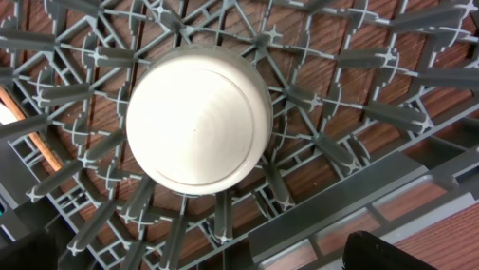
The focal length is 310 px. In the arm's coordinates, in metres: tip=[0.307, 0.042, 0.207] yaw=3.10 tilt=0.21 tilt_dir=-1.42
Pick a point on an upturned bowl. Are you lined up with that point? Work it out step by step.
Upturned bowl: at (198, 121)
Going straight down, the gripper lands at: (208, 149)
Error right in the image ≈ -0.007 m
Error up in the image ≈ 0.020 m
Image right, in the arm's axes = (cos(yaw), sin(yaw)) = (cos(3.10), sin(3.10)) = (-0.999, 0.042)
Image up, in the arm's axes = (-sin(yaw), cos(yaw)) = (-0.042, -0.999)
Move = error right * image right + error up * image up = -0.007 * (-0.999, 0.042) + 0.020 * (-0.042, -0.999) = (0.006, -0.020) m
Goal = tip + move = (0.307, 0.042) + (0.006, -0.020) = (0.313, 0.022) m
Distance to move = sqrt(0.006^2 + (-0.020)^2) = 0.021 m
Lined up (within 0.02 m)? 0.021 >= 0.02, so no
